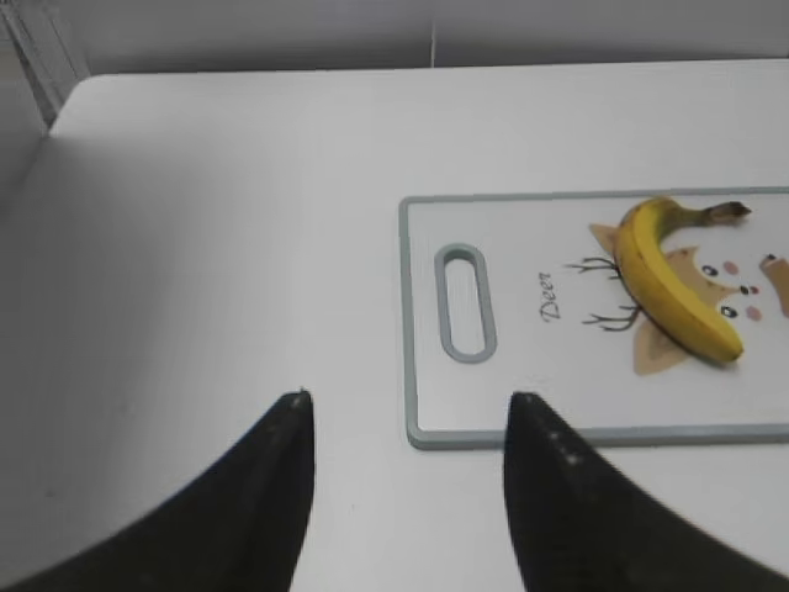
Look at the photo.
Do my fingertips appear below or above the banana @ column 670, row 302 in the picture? Below
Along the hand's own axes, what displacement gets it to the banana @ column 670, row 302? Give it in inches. 7 right; 4 down; 12 forward
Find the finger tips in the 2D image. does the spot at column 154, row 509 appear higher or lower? Lower
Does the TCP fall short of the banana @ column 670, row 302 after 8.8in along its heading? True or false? True
